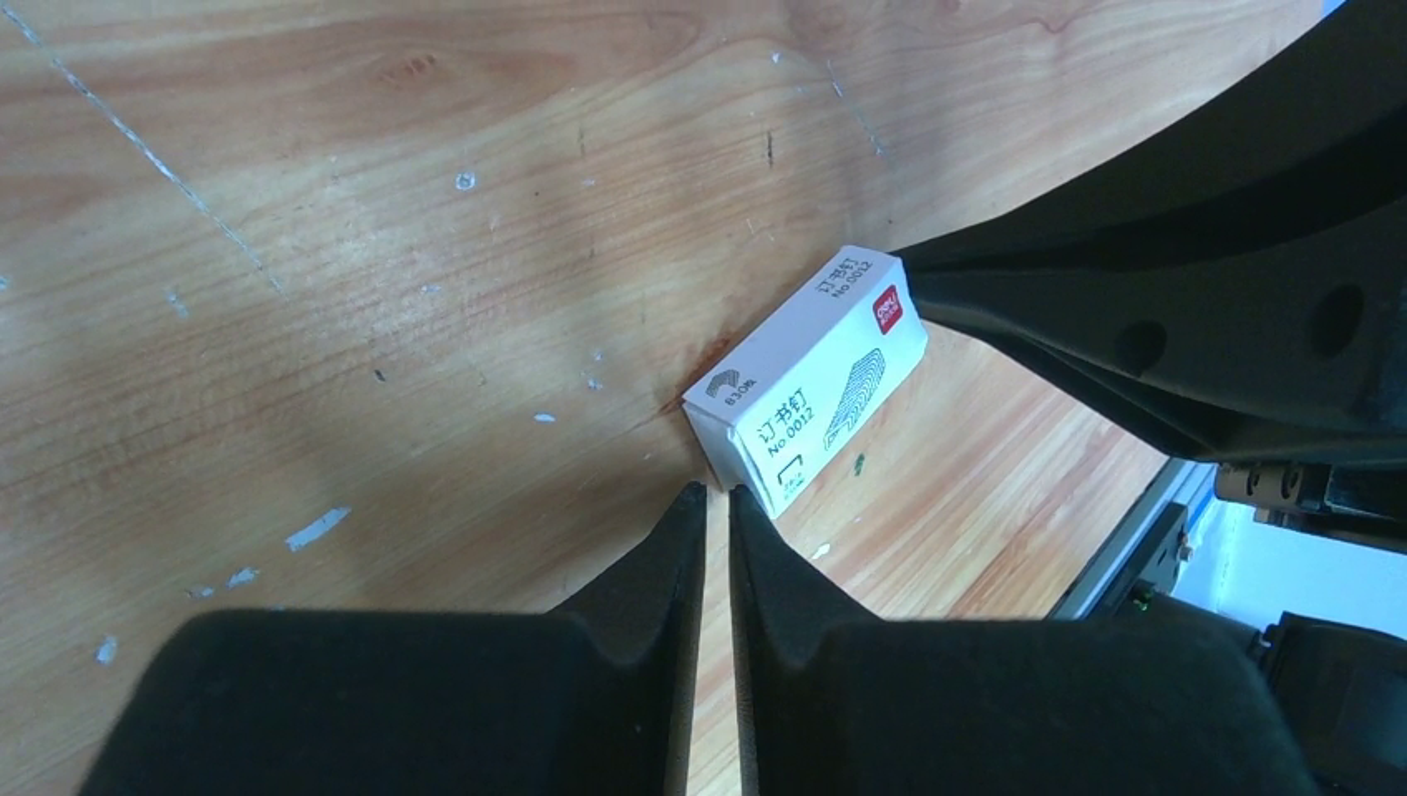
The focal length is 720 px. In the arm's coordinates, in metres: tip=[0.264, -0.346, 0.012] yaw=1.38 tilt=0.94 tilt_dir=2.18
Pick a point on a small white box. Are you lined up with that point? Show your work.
Small white box: pixel (798, 385)
Spot straight below the gripper: (696, 487)
Offset right in the picture ≈ 0.009 m
Offset up in the picture ≈ 0.025 m
Picture right, in the arm's axes = (cos(yaw), sin(yaw)) = (cos(1.38), sin(1.38)) = (0.190, 0.982)
Picture up, in the arm's axes = (-sin(yaw), cos(yaw)) = (-0.982, 0.190)
Move = offset right * picture right + offset up * picture up = 0.009 * (0.190, 0.982) + 0.025 * (-0.982, 0.190) = (-0.023, 0.014) m
Target = tip + move = (0.264, -0.346) + (-0.023, 0.014) = (0.241, -0.332) m
Length of the move = sqrt((-0.023)^2 + 0.014^2) = 0.027 m
Lined up (within 0.02 m)? 0.027 >= 0.02, so no
